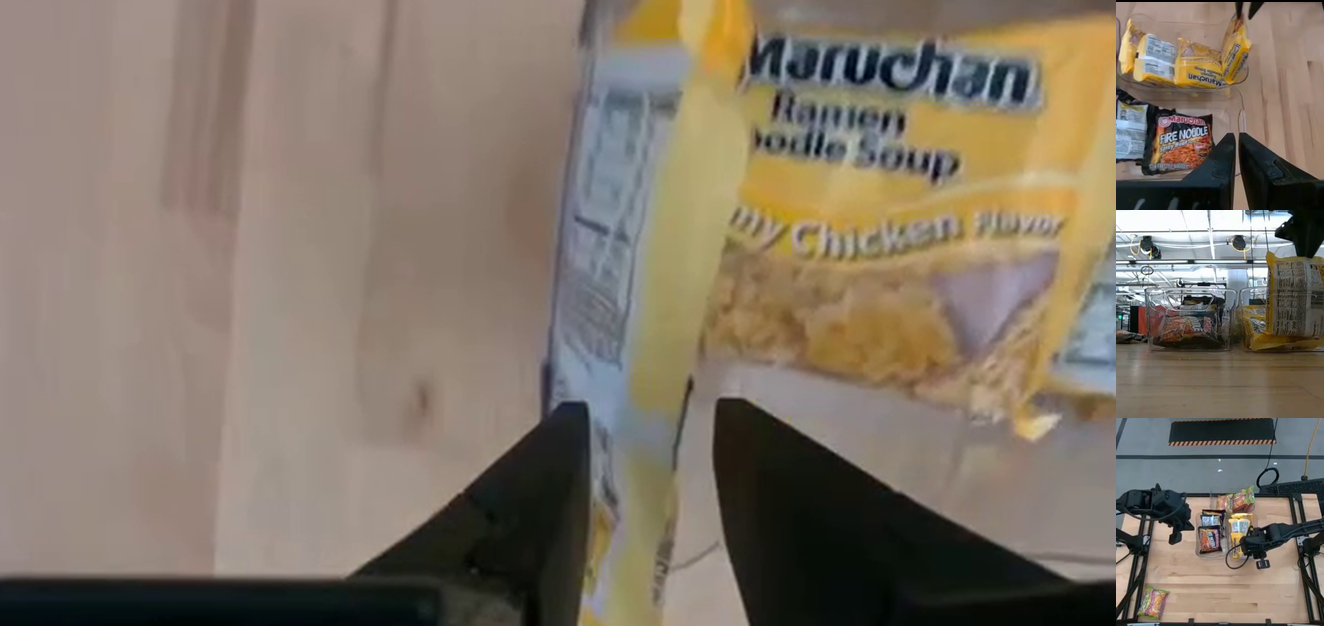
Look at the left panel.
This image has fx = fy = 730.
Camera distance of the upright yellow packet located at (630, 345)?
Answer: 11.6 centimeters.
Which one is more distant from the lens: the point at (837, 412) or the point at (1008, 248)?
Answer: The point at (837, 412), it's more distant.
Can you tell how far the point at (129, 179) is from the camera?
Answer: Looks like 25.9 centimeters.
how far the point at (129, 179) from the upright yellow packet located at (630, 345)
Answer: Just about 22.3 centimeters.
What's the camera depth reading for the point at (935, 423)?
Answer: Depth: 28.1 centimeters.
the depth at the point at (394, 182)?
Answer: The depth is 26.1 centimeters.
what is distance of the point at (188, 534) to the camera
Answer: 28.5 centimeters.
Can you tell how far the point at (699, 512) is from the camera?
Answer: Its depth is about 28.6 centimeters.
